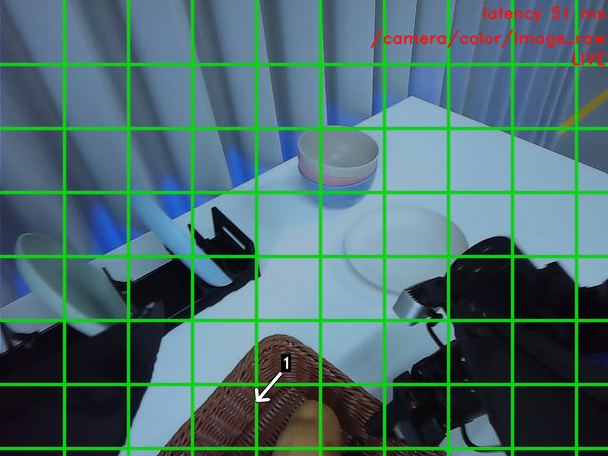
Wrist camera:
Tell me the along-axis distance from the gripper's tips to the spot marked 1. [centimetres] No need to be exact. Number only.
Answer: 29
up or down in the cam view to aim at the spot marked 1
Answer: down
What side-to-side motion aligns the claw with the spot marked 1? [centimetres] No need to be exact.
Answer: 6 to the left
